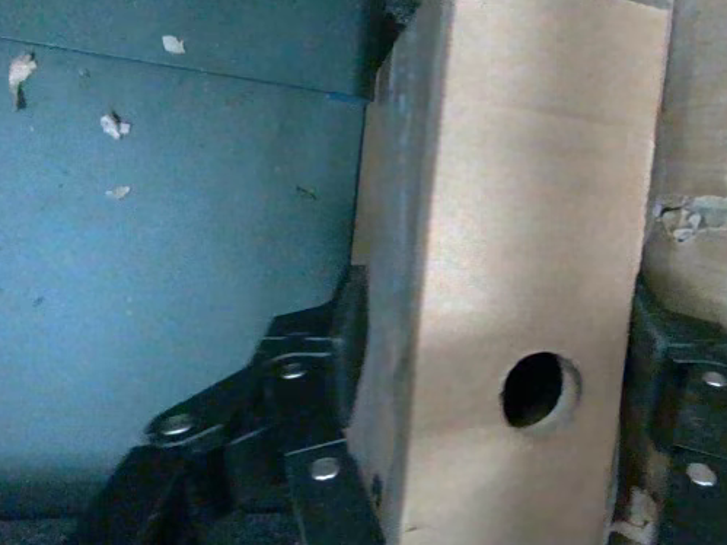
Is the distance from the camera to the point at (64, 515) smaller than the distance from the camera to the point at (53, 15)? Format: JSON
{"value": false}
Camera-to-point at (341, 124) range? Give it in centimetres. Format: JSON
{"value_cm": 25.7}
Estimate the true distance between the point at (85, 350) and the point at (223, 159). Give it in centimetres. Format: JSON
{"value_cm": 9.1}
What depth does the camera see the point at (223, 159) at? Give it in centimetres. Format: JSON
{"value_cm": 25.3}
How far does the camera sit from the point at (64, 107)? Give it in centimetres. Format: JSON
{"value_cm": 24.1}
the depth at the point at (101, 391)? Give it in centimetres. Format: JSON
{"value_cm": 26.5}
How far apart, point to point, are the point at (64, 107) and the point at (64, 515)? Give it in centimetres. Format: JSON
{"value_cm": 16.1}
